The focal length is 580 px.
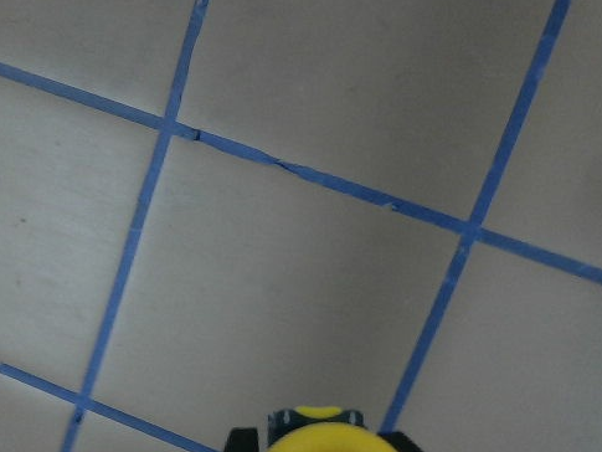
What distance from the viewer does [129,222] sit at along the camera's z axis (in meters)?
0.452

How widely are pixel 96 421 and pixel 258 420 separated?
14.1cm

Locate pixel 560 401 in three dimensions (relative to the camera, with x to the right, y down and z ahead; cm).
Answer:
(19.0, 12.9, 42.6)

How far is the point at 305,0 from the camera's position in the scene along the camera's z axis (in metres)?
0.418

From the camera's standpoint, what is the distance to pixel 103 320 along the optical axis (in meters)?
0.465

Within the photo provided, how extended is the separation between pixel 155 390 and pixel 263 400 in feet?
0.297

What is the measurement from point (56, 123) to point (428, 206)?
0.294 m

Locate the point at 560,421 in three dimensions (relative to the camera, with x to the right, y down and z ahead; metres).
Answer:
(0.191, 0.144, 0.427)

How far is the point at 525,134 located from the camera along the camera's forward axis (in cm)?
40.9

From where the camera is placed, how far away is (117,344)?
465 mm

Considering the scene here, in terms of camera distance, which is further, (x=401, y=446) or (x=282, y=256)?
(x=282, y=256)

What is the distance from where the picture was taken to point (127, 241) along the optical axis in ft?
1.491

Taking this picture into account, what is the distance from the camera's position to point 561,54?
40.1 centimetres

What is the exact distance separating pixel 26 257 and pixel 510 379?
0.393 m

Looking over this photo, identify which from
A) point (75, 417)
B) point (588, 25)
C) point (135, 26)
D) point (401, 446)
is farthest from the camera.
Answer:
point (75, 417)

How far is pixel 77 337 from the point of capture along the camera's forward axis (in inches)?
18.47

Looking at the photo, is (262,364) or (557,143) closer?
(557,143)

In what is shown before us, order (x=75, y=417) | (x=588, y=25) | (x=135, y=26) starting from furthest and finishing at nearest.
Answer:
(x=75, y=417) > (x=135, y=26) > (x=588, y=25)

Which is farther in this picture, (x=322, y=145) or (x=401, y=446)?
(x=322, y=145)

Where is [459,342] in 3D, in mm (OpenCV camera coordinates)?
(118, 86, 430)

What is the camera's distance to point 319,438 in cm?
13.7

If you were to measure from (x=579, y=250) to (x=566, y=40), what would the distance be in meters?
0.143

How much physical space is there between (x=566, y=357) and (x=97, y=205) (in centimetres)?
37.2
